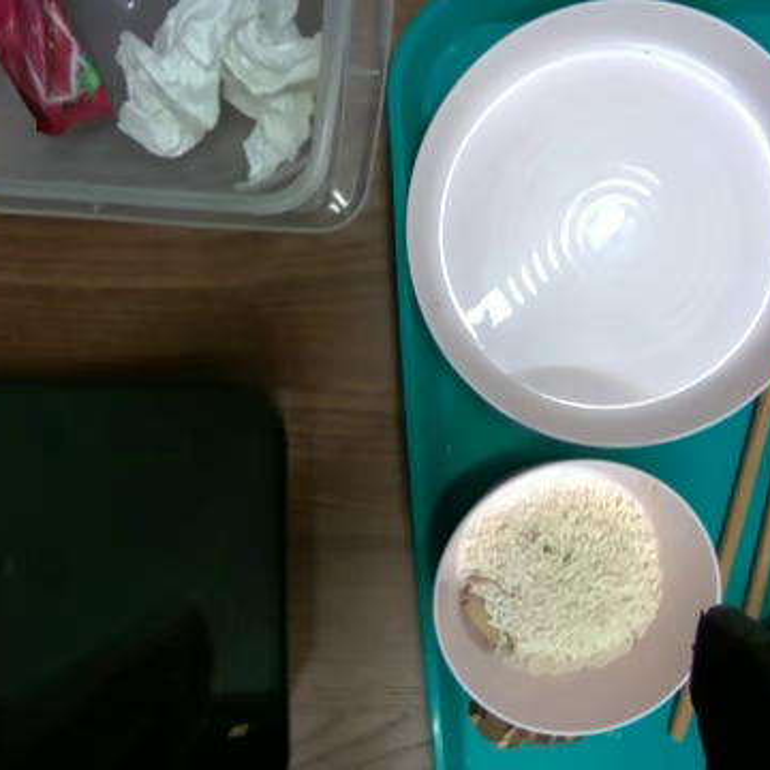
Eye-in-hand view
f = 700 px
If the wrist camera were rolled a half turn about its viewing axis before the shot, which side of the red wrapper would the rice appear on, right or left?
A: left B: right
A: left
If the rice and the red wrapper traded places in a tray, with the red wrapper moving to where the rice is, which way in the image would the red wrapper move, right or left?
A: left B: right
B: right
